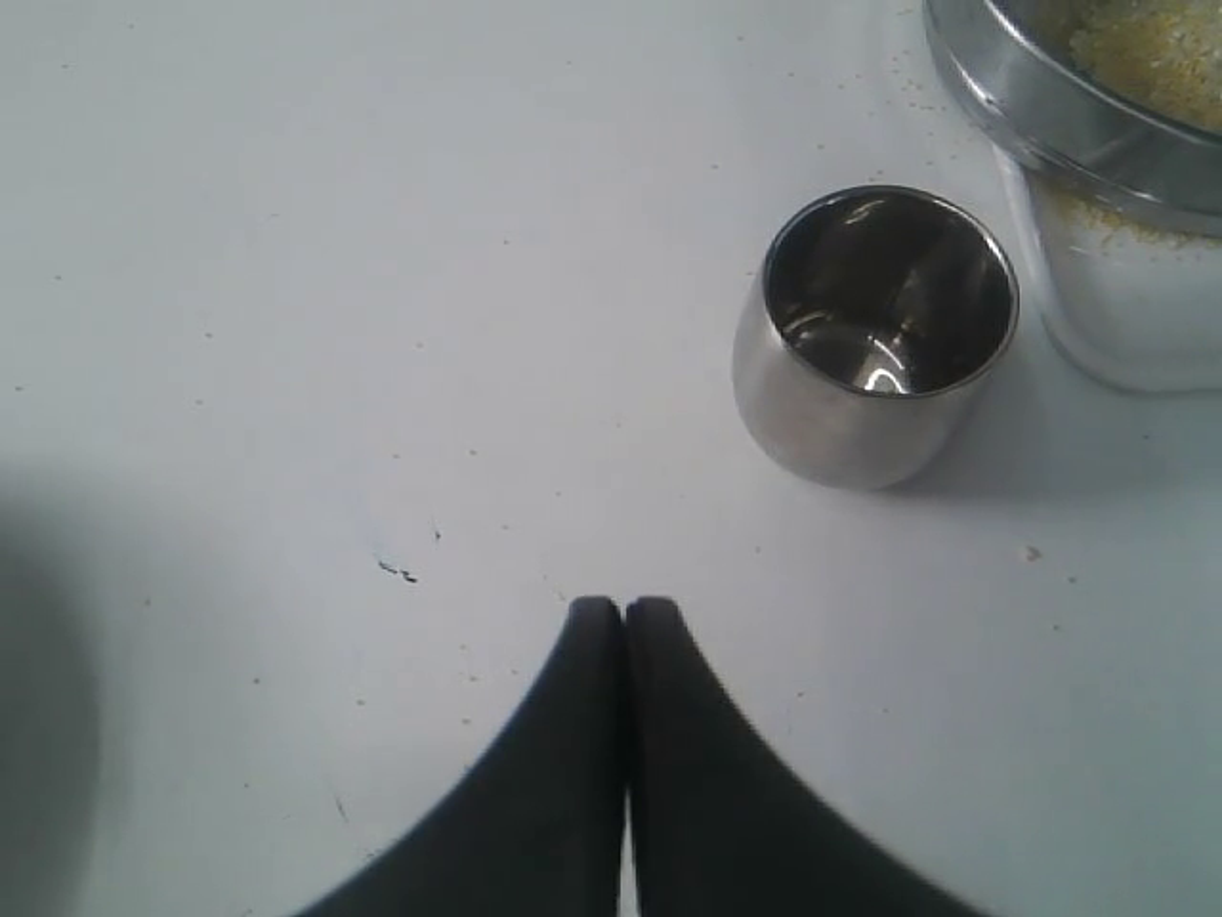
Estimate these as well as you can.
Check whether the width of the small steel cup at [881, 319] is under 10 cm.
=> yes
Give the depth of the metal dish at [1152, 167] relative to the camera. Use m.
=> The camera is 0.312 m from the metal dish at [1152, 167].
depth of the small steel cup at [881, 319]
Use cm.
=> The camera is 30.7 cm from the small steel cup at [881, 319].
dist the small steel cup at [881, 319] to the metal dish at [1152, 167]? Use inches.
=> I get 4.1 in.
